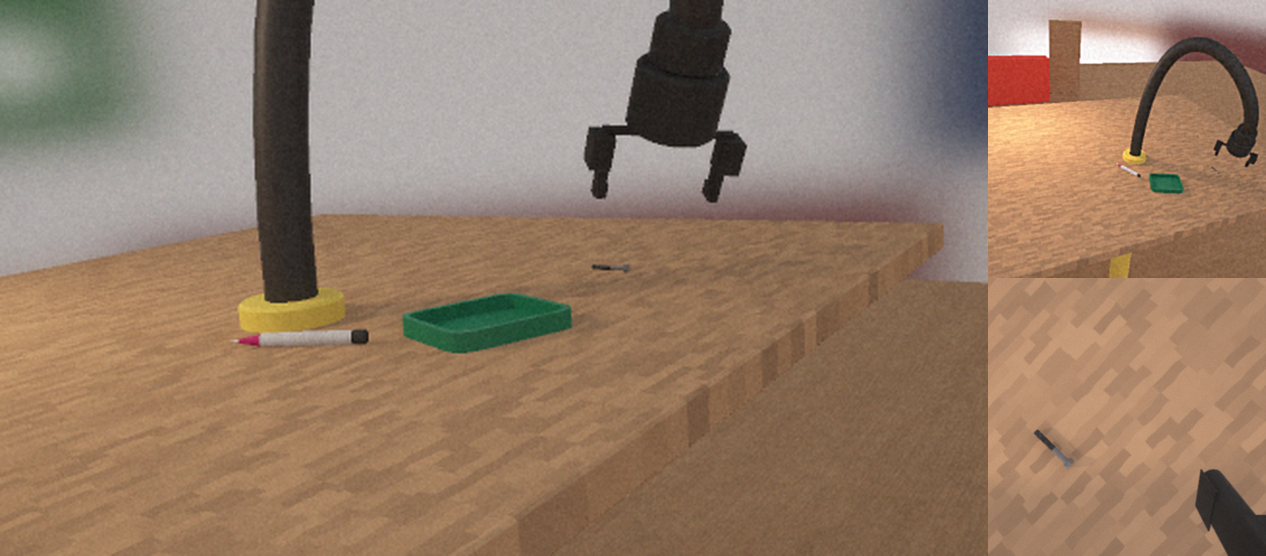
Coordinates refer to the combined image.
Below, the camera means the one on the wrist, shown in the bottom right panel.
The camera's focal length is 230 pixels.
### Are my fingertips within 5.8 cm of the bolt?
no

